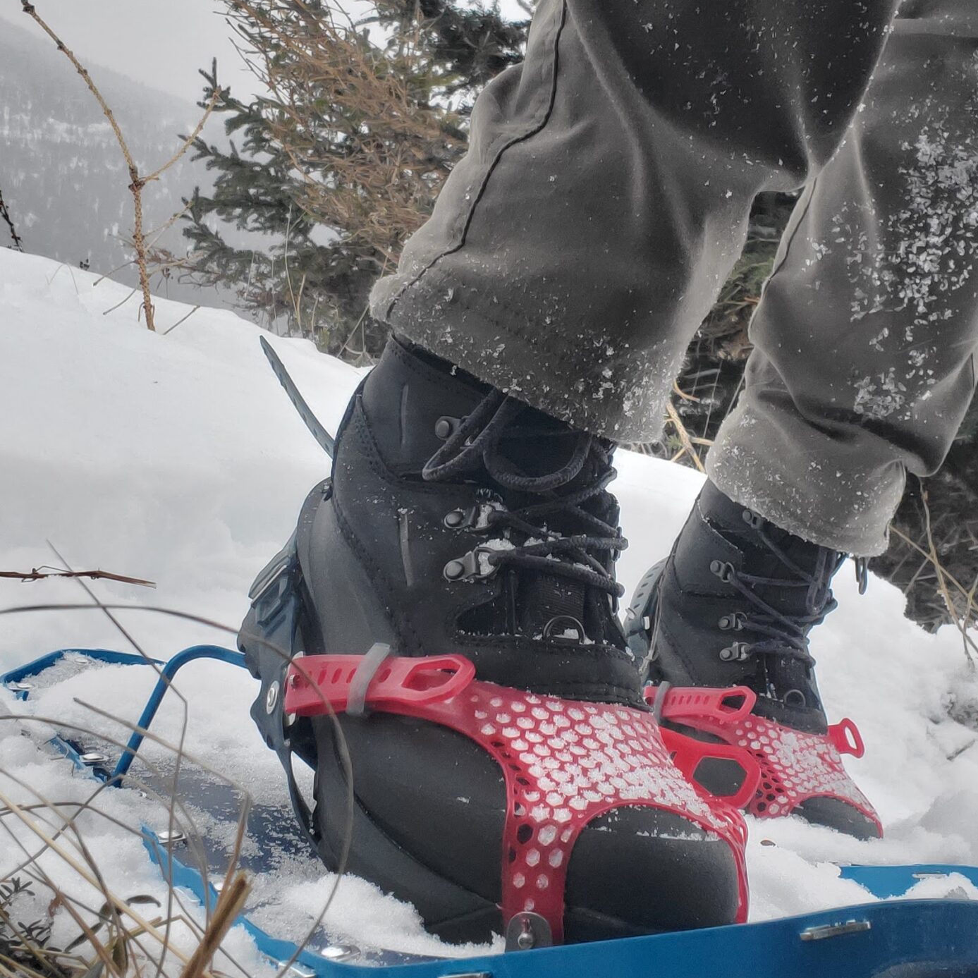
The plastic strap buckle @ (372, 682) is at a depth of 17.6 inches.
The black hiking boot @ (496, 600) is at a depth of 18.6 inches.
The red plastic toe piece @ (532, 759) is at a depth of 16.7 inches.
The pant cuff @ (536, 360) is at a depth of 18.4 inches.
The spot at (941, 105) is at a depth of 22.9 inches.
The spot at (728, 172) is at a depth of 18.1 inches.
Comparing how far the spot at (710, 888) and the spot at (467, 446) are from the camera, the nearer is the spot at (710, 888).
